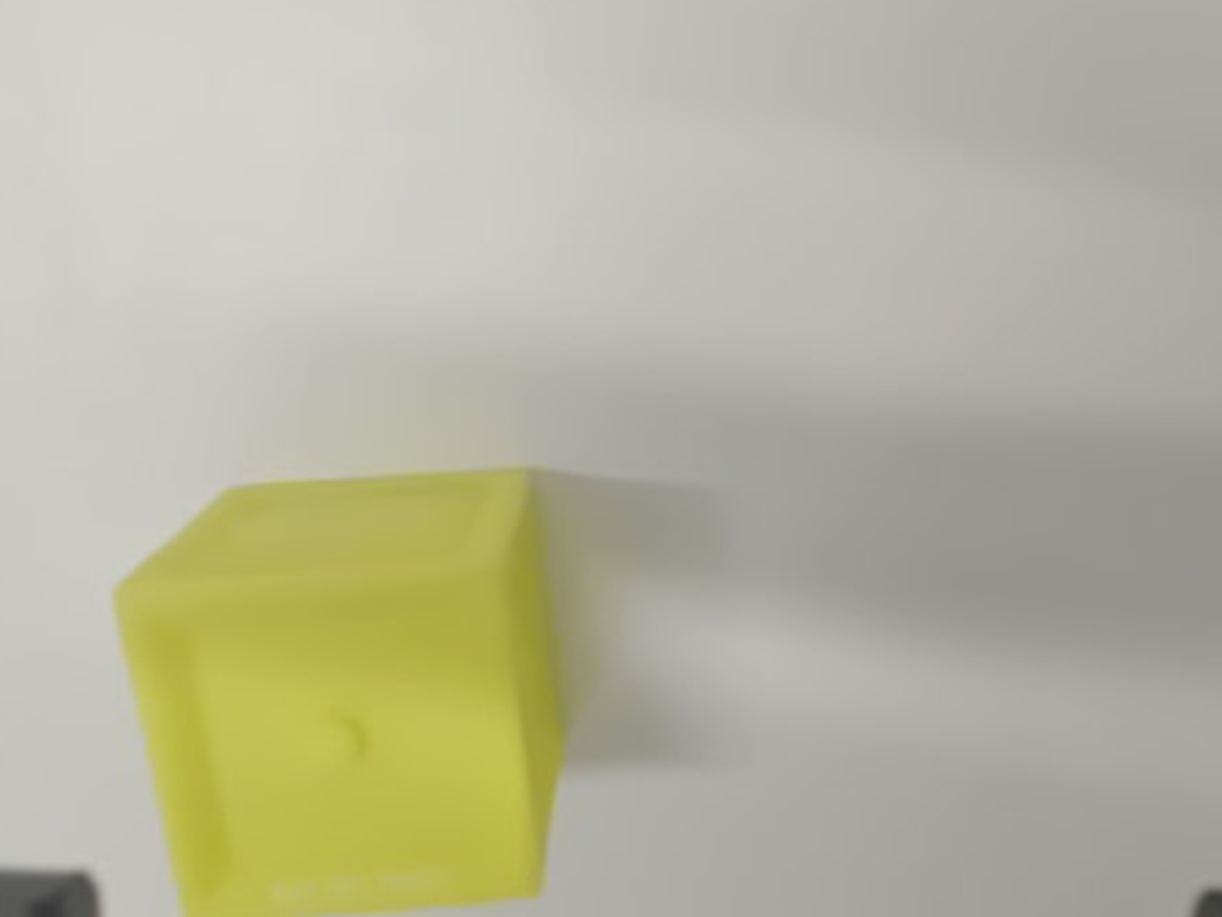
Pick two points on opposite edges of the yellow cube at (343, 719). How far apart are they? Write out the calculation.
Real span ~ 7.1 cm
Opposite edges: (322, 485), (361, 909)
Span in the image = sqrt((361 - 322)**2 + (909 - 485)**2) = 426 px
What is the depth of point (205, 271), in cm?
23.2
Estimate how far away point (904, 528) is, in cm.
24.5
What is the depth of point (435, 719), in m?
0.202
